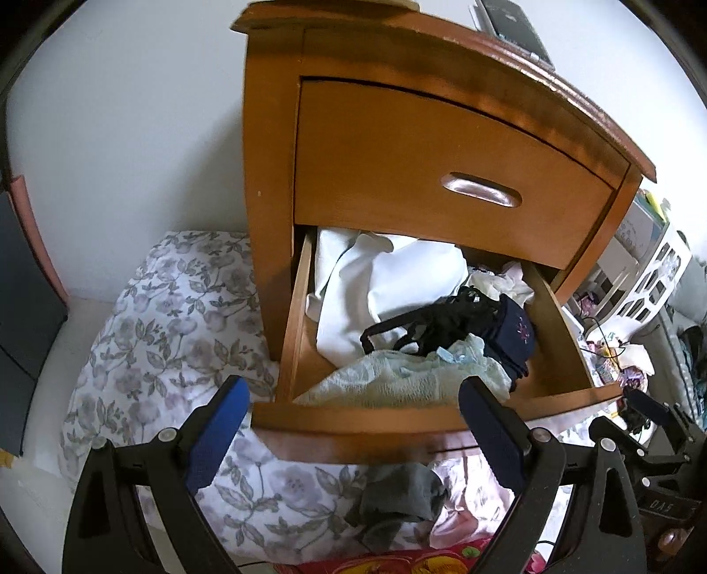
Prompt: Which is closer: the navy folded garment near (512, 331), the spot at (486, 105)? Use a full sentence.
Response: Comparing how far the navy folded garment near (512, 331) and the spot at (486, 105) are from the camera, the nearer is the spot at (486, 105).

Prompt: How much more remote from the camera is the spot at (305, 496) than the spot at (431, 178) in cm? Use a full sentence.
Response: Relative to the camera, the spot at (305, 496) is deeper than the spot at (431, 178) by 8.6 cm.

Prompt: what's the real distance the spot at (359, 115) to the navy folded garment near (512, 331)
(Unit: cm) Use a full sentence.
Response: The vector from the spot at (359, 115) to the navy folded garment near (512, 331) has a length of 28.5 cm.

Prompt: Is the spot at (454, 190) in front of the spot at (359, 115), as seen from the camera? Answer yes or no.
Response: no

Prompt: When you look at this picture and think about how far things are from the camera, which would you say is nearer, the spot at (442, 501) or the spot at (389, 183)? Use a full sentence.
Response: Looking at the spot at (442, 501) and the spot at (389, 183), what sits nearer the lens is the spot at (389, 183).

